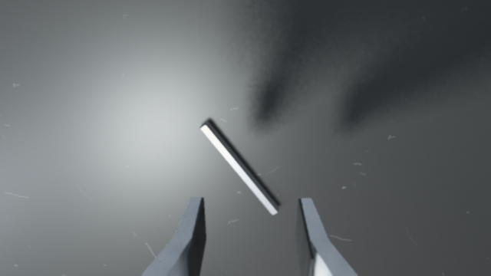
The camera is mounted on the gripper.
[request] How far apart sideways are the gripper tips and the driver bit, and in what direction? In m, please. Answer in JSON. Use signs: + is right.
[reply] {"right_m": -0.007}
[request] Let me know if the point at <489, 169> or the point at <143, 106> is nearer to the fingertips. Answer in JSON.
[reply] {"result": "point at <143, 106>"}
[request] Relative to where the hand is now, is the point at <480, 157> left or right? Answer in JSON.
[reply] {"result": "right"}
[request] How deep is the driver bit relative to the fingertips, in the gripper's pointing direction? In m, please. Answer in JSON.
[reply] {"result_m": 0.054}
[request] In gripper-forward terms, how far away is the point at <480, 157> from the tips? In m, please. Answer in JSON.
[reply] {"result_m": 0.057}
